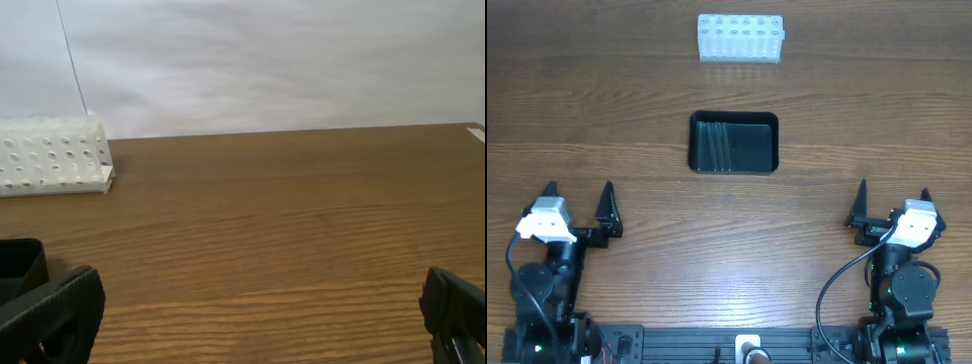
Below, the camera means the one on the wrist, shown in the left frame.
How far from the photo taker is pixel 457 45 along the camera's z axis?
1.936ft

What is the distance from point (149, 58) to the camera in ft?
1.818

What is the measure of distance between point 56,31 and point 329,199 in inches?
19.02

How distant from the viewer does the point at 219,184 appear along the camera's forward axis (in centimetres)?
48.3

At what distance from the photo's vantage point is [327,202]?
44.0 cm

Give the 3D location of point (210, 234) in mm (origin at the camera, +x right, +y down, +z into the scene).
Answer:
(-37, 62, 390)

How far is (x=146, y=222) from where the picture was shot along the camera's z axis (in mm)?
413

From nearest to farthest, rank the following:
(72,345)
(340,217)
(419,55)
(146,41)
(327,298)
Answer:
(72,345) < (327,298) < (340,217) < (146,41) < (419,55)

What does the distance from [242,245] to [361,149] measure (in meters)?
0.319

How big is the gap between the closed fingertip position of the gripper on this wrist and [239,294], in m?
0.229

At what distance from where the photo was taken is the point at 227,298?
31.3 centimetres

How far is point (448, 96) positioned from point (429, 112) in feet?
0.147

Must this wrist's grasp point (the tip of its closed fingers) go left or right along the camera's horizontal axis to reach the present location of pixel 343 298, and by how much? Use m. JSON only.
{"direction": "right", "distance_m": 0.090}

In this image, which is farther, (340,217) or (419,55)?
(419,55)

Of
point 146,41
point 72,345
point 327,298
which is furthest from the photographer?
point 146,41

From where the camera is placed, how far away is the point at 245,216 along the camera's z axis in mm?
419

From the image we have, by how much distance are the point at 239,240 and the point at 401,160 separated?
0.331 m

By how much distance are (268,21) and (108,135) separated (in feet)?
1.124

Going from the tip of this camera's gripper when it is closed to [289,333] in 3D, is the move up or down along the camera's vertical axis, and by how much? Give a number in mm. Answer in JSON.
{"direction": "down", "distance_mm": 98}

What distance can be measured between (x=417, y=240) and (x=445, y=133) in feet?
1.186

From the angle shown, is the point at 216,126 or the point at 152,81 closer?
the point at 152,81

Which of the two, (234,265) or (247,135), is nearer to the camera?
(234,265)

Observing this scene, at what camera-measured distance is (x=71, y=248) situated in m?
0.375

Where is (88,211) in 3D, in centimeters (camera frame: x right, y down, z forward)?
(-19.7, 3.8, 43.4)

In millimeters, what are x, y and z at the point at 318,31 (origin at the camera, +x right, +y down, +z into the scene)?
(128, -254, 554)

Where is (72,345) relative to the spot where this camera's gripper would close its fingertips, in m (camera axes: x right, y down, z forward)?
(-0.051, 0.012, -0.010)

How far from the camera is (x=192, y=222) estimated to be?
16.13 inches
